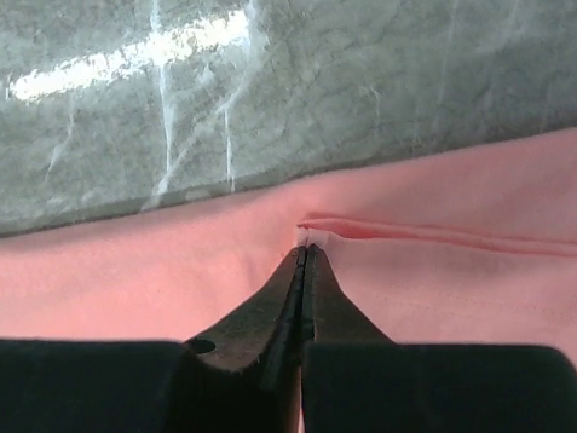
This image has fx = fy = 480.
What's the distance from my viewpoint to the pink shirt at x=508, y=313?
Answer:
about 15.8cm
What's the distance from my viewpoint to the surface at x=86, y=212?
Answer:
about 17.3cm
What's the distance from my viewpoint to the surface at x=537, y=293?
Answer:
about 15.4cm
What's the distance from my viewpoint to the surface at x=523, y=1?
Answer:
about 12.8cm
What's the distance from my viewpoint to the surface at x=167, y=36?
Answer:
about 14.5cm
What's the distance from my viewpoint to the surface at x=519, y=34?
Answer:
about 13.1cm
